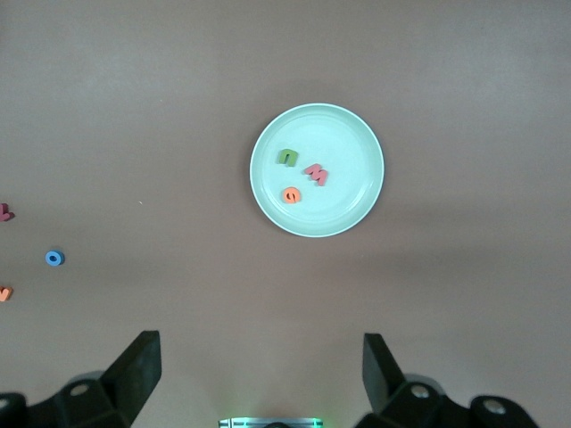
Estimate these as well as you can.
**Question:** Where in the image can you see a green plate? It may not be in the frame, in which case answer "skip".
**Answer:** column 357, row 134

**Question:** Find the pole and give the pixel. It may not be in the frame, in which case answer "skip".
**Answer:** skip

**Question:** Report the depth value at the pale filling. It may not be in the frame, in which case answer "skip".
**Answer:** skip

